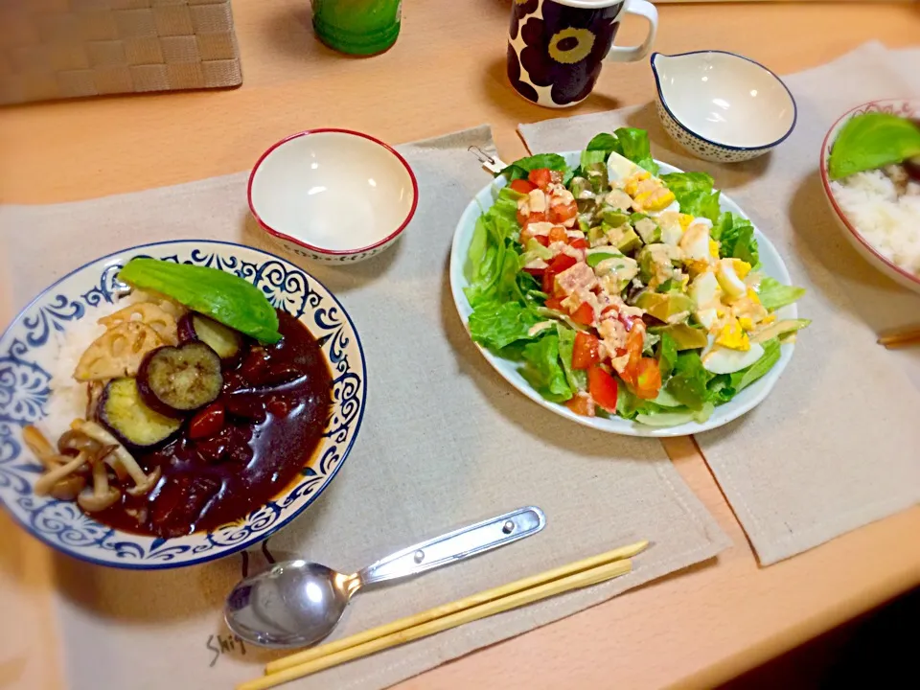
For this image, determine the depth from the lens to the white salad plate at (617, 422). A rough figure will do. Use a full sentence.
In camera coordinates, the white salad plate at (617, 422) has a depth of 54 centimeters.
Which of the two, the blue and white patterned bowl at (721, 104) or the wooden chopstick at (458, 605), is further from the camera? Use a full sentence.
From the camera's viewpoint, the farther of the blue and white patterned bowl at (721, 104) and the wooden chopstick at (458, 605) is the blue and white patterned bowl.
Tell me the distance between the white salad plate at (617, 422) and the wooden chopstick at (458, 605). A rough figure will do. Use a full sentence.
Taking depth into account, the white salad plate at (617, 422) and the wooden chopstick at (458, 605) are 15 centimeters apart.
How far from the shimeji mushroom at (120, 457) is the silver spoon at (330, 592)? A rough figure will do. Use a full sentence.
A string stretched from the silver spoon at (330, 592) to the shimeji mushroom at (120, 457) would measure 13 centimeters.
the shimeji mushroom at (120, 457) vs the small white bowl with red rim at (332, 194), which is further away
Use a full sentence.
Between the shimeji mushroom at (120, 457) and the small white bowl with red rim at (332, 194), the more distant from the lens is the small white bowl with red rim.
